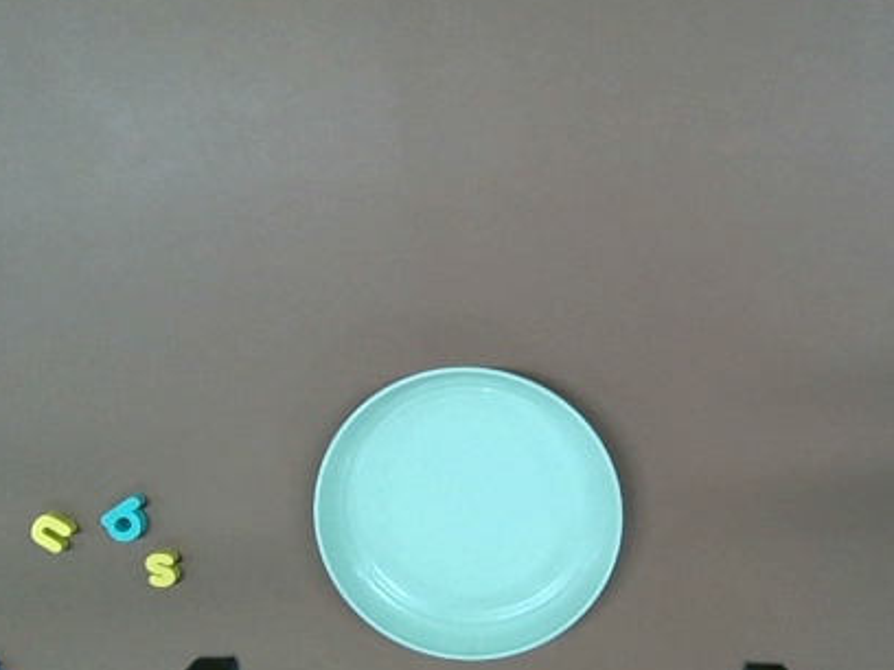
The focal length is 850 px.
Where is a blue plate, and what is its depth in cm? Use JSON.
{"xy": [470, 500], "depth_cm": 56.4}
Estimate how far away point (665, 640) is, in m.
0.585
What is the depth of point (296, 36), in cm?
51.5
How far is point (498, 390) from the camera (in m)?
0.543
